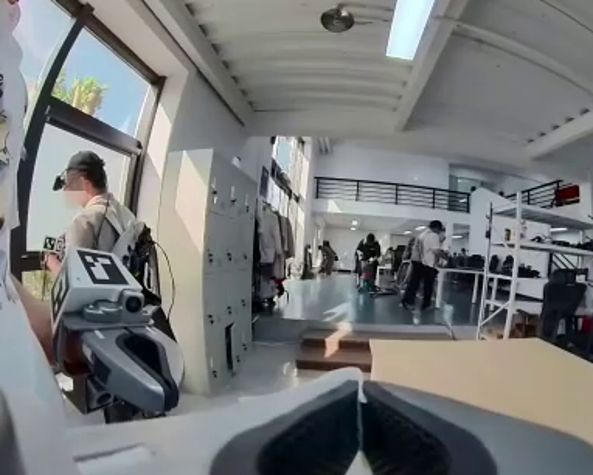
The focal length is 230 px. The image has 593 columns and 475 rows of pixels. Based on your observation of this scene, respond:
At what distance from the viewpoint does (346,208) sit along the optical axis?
17.495 feet

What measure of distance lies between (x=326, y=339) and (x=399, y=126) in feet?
8.515

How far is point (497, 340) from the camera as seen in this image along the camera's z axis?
855 mm

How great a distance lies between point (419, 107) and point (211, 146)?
2.294 meters

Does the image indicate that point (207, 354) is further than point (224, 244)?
No

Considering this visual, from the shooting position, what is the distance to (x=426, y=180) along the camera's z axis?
493.5 centimetres

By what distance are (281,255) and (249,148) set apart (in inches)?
62.13

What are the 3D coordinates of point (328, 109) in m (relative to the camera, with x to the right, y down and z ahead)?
(0.326, -1.587, 2.754)

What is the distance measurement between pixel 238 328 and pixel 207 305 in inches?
23.22

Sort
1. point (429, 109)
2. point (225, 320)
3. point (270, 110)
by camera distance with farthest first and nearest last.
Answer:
1. point (270, 110)
2. point (429, 109)
3. point (225, 320)

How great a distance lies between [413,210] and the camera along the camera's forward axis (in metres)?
4.951

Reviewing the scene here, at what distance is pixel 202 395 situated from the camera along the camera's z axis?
1624mm

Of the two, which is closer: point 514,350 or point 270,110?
point 514,350

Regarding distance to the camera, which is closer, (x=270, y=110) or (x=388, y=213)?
(x=270, y=110)

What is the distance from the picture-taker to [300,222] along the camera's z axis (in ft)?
18.006

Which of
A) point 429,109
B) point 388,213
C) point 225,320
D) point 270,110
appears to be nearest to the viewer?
point 225,320

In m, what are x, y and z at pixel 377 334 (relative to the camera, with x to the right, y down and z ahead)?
(0.962, 1.197, 2.591)

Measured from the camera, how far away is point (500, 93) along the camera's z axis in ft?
5.229

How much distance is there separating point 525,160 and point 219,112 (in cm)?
387.5

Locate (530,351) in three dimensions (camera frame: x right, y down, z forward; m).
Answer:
(1.075, 0.533, 0.665)

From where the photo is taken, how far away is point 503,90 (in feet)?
5.030

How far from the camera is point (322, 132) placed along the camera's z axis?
2.816 m

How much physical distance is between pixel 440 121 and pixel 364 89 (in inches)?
42.16
